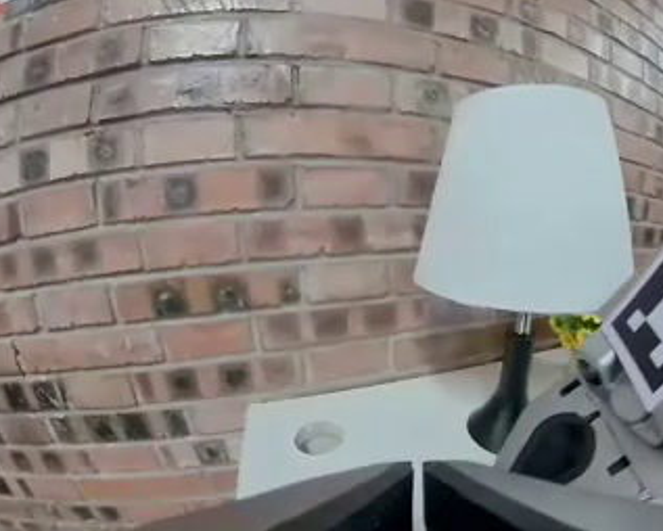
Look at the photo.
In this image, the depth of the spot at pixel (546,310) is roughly 18 cm.
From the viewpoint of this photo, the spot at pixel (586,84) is 40 cm away.
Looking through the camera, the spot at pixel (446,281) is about 23 cm away.
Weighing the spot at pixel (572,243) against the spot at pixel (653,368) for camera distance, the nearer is the spot at pixel (653,368).
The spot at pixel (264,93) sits 36 cm from the camera.
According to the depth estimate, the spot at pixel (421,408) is 38 cm from the camera.
